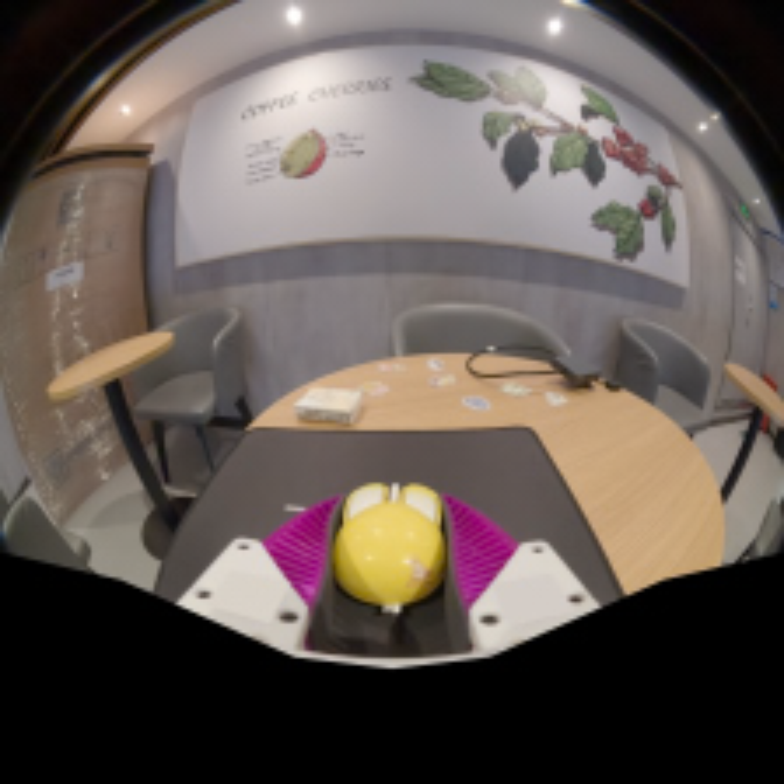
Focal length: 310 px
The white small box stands 0.7 inches high.
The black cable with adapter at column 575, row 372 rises 1.3 inches from the table.
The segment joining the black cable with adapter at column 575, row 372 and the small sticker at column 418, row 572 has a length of 14.8 inches.
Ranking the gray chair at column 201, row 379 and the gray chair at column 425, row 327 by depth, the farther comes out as the gray chair at column 201, row 379.
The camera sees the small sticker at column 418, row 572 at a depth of 4.0 inches.
